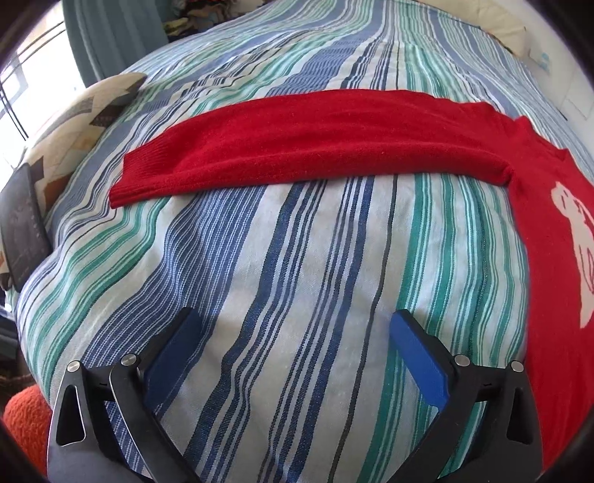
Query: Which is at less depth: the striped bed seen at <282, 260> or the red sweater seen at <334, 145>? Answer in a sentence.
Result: I'd say the striped bed.
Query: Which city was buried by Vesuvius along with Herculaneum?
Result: Pompeii
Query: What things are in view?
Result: A red long-sleeved top on a striped bed cover, a patterned cushion, a curtain and a gripper's two jaws.
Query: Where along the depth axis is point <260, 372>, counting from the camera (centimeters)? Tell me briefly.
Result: Estimated at 8.1 cm.
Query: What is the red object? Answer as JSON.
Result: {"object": "long-sleeved top"}
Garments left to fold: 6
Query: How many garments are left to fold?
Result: 6 garments
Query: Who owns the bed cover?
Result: Can't tell from the photo.
